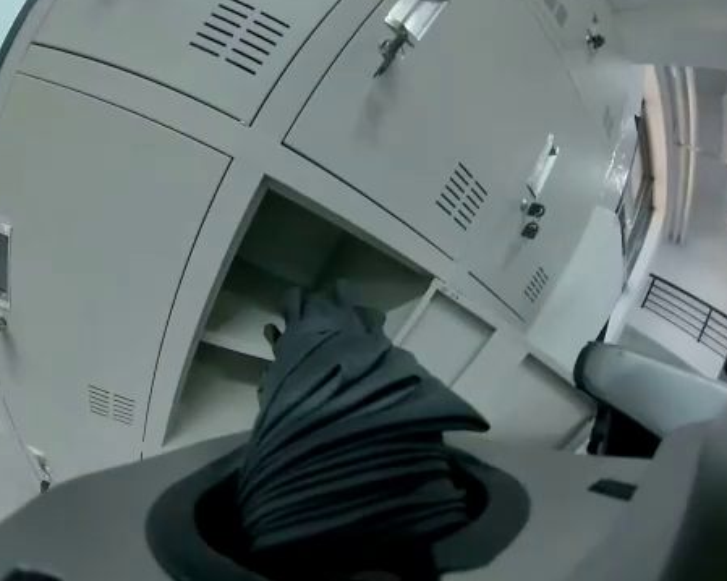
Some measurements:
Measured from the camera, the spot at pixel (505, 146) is 28.3 centimeters away.
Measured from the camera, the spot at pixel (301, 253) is 64.2 centimeters away.
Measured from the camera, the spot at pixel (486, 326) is 27.9 centimeters away.
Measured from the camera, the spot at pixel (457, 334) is 30.5 centimeters away.
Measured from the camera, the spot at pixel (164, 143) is 14.6 centimeters away.
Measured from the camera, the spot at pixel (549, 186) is 35.0 centimeters away.
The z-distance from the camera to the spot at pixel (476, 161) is 27.4 centimeters.
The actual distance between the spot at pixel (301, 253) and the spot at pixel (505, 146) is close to 51.6 centimeters.
